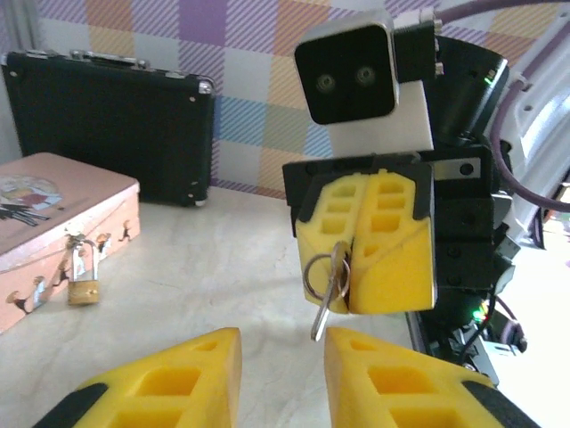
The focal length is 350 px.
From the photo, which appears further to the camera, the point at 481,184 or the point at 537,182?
the point at 537,182

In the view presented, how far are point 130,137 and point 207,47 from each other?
237mm

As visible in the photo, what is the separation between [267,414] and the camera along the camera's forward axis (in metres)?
0.32

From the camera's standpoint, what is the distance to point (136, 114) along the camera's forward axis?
1.695ft

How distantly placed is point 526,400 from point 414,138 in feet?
1.19

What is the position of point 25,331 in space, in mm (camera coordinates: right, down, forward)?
(-260, 119, 353)

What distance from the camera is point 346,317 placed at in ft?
1.43

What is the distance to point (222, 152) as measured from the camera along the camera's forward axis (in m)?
0.73

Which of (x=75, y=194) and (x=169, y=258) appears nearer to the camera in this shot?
(x=75, y=194)

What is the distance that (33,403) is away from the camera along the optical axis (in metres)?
0.29

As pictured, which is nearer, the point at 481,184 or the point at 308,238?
the point at 308,238

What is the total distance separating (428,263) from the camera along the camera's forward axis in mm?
117

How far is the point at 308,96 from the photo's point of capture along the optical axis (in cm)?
16.5

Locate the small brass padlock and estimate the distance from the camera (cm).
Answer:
(83, 275), 43.3 cm

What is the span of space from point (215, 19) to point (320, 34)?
55.5 cm

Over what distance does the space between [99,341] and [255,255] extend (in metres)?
0.23

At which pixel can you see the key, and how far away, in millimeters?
(327, 299), 114 millimeters

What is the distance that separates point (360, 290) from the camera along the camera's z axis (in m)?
0.11

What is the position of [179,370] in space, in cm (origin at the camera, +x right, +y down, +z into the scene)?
(-2.0, 3.1, 7.0)
